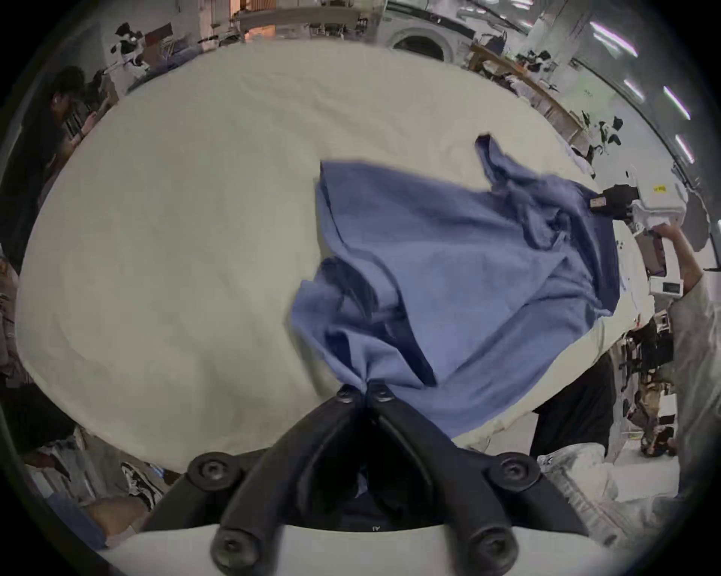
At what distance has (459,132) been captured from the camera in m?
0.278

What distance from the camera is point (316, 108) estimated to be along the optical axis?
0.222 m

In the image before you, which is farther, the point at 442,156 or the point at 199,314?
the point at 442,156

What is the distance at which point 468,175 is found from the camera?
23.9 centimetres

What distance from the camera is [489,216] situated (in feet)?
0.656

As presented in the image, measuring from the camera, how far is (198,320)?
0.133 meters

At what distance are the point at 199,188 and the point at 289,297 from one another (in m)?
0.152

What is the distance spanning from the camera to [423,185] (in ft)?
0.601

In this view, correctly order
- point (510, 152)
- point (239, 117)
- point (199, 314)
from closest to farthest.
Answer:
point (199, 314) < point (239, 117) < point (510, 152)

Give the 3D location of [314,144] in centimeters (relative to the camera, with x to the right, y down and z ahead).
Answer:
(-5.2, -15.8, 19.8)

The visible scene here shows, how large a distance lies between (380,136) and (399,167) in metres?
0.059

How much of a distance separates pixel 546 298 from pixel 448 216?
0.180 meters

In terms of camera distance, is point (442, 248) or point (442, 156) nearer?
point (442, 248)

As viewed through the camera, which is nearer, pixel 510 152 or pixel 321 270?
pixel 321 270

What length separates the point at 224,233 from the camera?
0.153 metres

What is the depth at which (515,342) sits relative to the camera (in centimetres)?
19.3

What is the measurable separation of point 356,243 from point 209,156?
201mm

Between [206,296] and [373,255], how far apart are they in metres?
0.132

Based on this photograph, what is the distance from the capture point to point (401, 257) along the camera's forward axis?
15.3 centimetres

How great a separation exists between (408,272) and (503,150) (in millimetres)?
387

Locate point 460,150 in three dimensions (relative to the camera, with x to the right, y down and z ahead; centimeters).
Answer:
(15.0, -20.8, 25.6)

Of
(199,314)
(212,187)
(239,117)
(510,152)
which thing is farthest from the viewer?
(510,152)

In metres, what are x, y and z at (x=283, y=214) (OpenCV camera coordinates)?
(-0.066, -0.063, 0.168)
